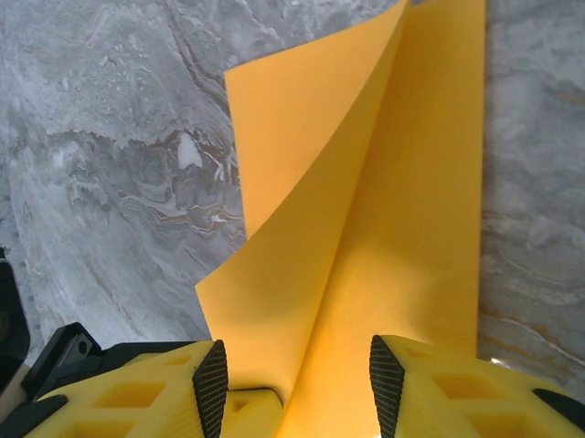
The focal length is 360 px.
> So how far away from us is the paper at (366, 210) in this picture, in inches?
The camera is 4.3 in from the paper at (366, 210).
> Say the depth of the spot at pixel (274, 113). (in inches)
It's roughly 5.1 in from the lens.
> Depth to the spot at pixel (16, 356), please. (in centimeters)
Maybe 12.9 cm.
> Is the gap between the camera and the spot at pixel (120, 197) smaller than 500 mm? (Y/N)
Y
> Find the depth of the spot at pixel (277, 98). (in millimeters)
The depth is 128 mm.
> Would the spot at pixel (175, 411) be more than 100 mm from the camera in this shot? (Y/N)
N
